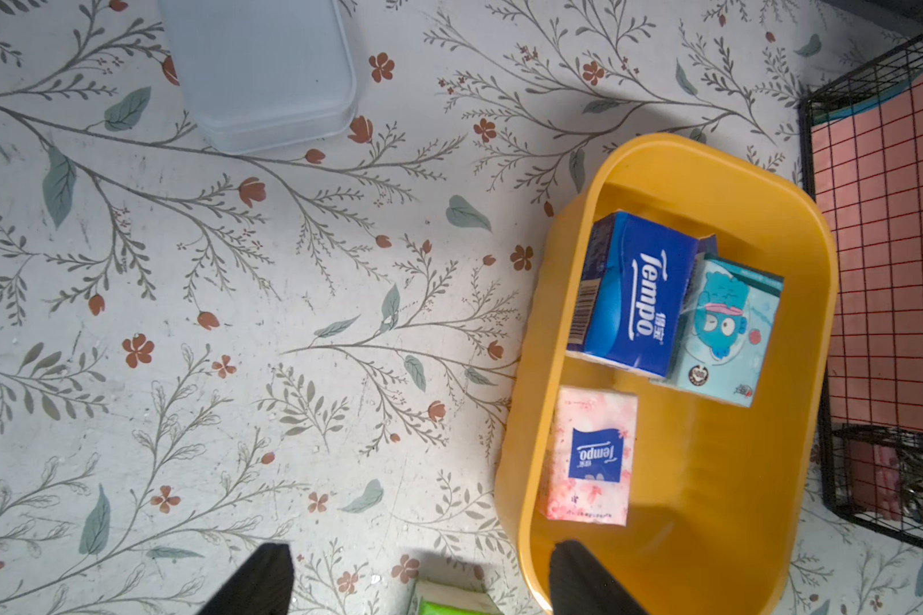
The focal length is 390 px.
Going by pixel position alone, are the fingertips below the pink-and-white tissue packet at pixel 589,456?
yes
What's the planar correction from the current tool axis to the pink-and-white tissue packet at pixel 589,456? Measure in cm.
10.2 centimeters to the right, then 6.9 centimeters down
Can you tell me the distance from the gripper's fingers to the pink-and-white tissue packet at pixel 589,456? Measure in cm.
16.5 centimeters
